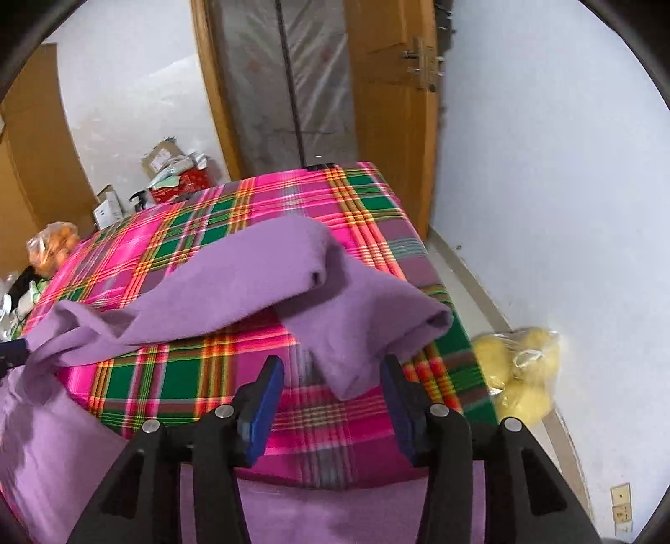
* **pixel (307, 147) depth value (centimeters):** 153.7
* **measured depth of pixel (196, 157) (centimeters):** 103.5
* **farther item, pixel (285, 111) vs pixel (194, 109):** pixel (285, 111)
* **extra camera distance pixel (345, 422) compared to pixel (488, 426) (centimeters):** 7.1
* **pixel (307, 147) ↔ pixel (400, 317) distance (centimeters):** 172.3
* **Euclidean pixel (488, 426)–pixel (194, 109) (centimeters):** 155.7
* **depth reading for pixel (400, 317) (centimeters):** 15.4
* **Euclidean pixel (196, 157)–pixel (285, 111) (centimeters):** 67.1
